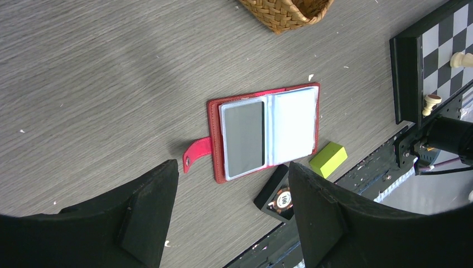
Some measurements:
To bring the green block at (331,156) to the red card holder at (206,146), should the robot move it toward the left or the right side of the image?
left
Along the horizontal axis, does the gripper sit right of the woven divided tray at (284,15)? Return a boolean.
false
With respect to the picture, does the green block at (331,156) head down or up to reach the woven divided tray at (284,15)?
up
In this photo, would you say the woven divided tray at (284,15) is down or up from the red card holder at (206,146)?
up
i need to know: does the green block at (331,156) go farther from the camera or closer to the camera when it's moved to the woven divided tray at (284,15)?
closer
